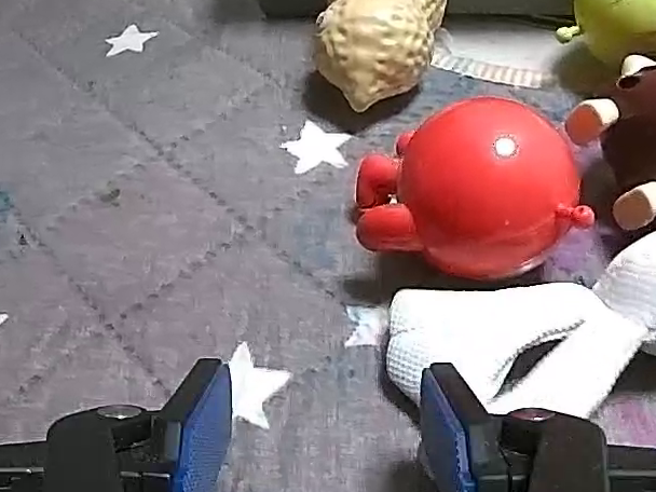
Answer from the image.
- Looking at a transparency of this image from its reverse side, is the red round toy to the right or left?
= left
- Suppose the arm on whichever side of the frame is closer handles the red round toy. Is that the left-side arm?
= no
